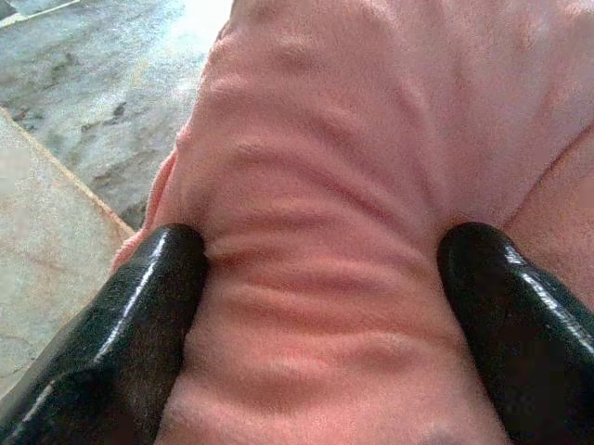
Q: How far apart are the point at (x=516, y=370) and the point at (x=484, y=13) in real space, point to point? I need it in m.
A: 0.075 m
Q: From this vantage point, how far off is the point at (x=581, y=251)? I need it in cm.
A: 9.8 cm
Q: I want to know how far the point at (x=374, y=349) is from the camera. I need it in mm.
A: 70 mm
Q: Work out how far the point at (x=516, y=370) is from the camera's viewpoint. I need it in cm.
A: 6.8 cm
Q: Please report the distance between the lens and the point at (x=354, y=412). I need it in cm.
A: 6.5 cm
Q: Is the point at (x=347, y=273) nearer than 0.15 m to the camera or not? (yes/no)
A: yes
